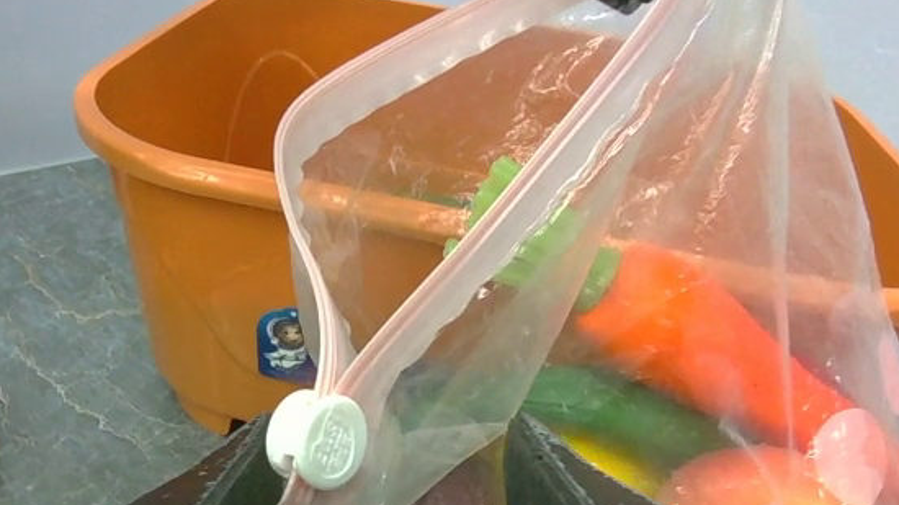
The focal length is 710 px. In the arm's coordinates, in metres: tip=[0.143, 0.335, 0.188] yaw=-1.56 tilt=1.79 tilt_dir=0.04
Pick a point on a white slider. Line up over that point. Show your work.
White slider: pixel (316, 438)
Where the gripper would land: (392, 426)
Gap right in the image ≈ -0.015 m
Gap up in the image ≈ -0.023 m
Image right, in the arm's axes = (cos(yaw), sin(yaw)) = (cos(-1.56), sin(-1.56)) = (0.011, -1.000)
Image up, in the arm's axes = (-sin(yaw), cos(yaw)) = (1.000, 0.011)
Move = gap right × image right + gap up × image up = -0.015 × (0.011, -1.000) + (-0.023) × (1.000, 0.011) = (-0.023, 0.015) m
Target = tip + move = (0.143, 0.335) + (-0.023, 0.015) = (0.120, 0.350) m
Length of the move = √((-0.023)² + 0.015²) = 0.027 m
Already lined up (within 0.02 m)? 0.027 ≥ 0.02, so no
